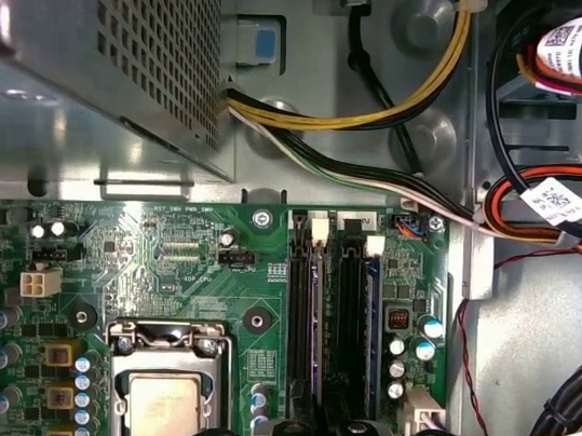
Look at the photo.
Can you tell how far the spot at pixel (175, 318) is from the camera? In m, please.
0.179 m.
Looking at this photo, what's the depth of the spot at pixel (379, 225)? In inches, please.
7.0 in.
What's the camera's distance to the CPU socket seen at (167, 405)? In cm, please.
17.4 cm.
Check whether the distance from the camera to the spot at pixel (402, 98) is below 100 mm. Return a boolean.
False
